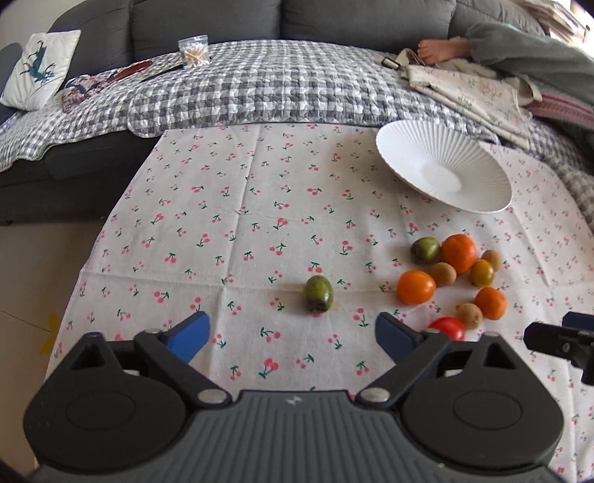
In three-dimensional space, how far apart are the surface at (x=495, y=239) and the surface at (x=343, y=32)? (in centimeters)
78.9
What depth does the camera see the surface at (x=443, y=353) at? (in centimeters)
7.9
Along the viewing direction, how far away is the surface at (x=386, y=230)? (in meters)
0.303
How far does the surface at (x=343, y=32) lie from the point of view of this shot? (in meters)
0.674
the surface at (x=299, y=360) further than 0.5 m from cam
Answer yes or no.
No.
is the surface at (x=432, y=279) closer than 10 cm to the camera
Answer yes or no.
No.
